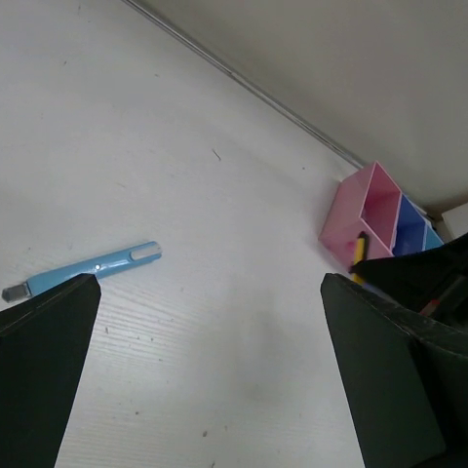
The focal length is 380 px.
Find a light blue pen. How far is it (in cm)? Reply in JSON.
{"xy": [105, 265], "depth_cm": 33.6}
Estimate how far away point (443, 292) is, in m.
0.290
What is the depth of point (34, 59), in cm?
38.3
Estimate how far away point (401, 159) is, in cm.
77.5
